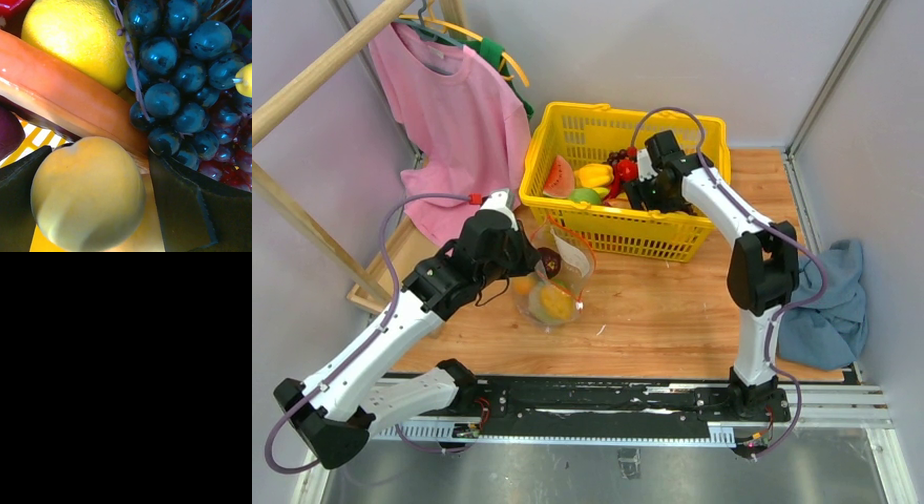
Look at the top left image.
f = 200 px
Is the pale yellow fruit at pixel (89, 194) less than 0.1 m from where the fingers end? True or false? True
